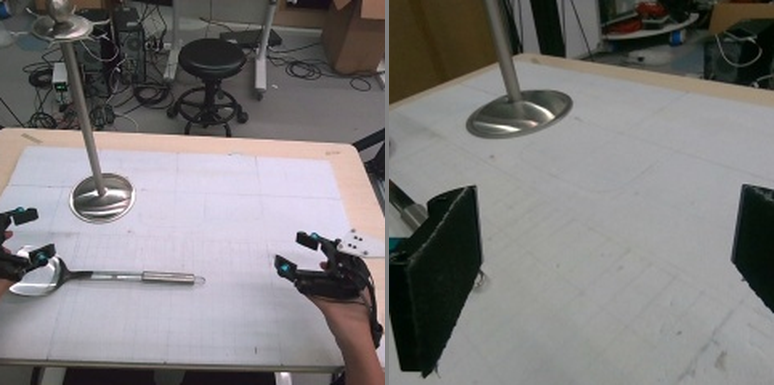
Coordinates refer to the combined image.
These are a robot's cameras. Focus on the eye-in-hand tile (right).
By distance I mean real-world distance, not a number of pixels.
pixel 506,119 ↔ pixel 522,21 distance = 170.7 centimetres
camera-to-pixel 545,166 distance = 37.4 centimetres
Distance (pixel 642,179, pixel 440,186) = 20.7 centimetres
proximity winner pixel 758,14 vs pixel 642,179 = Pixel 642,179
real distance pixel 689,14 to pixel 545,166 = 286.3 centimetres
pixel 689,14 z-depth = 276.8 centimetres
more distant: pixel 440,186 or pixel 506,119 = Pixel 506,119
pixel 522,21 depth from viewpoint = 194.4 centimetres
